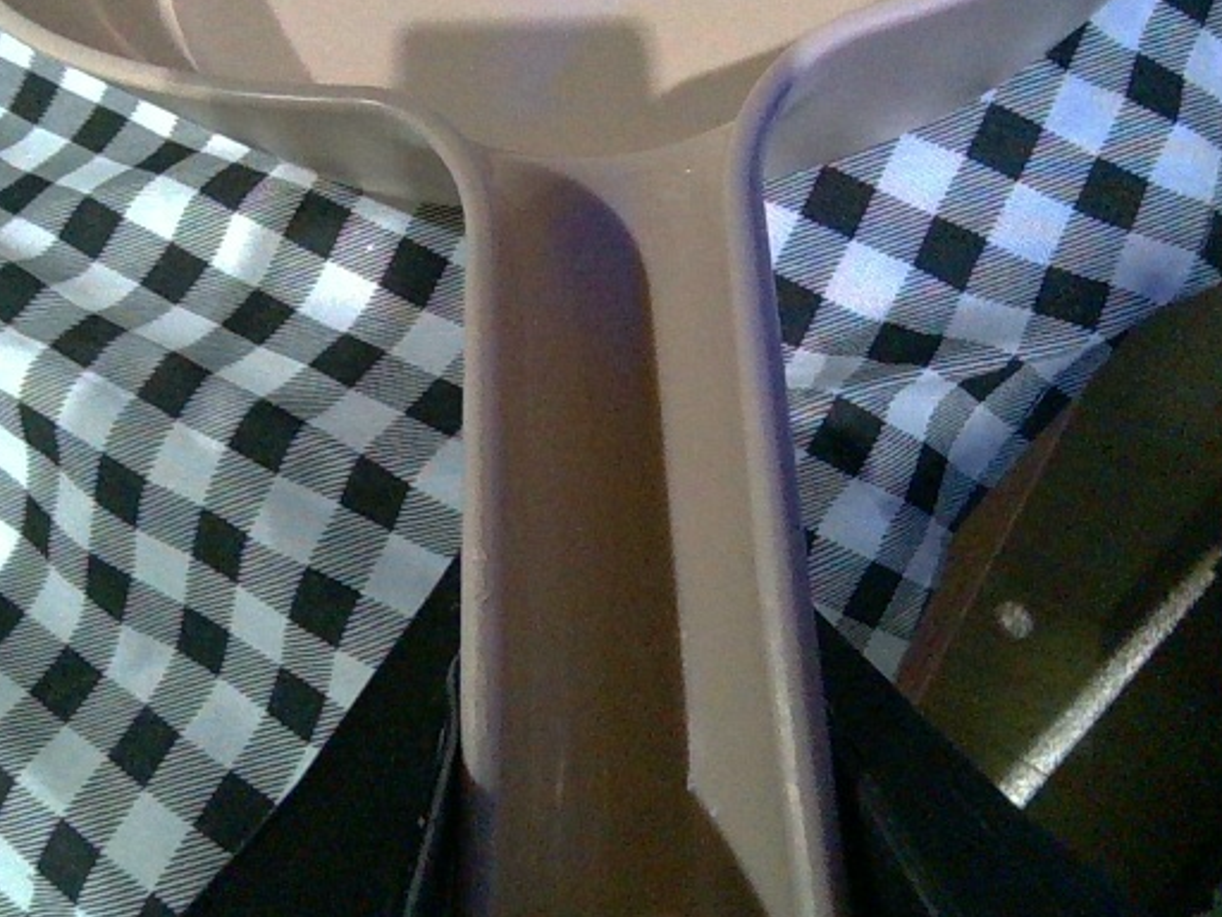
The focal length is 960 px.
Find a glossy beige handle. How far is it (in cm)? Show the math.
Pixel: (647, 770)
Opposite edges: (466, 531), (795, 531)
Size in pixels = 795 - 466 = 329 px
Real size ≈ 2.7 cm
Depth = focal length × real size / size in pixels = 960 × 2.7 / 329 = 7.9 cm
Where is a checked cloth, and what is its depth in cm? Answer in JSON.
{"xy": [115, 459], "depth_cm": 16.4}
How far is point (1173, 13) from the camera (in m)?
0.162
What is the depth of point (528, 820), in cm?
7.5
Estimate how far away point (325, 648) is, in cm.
15.1
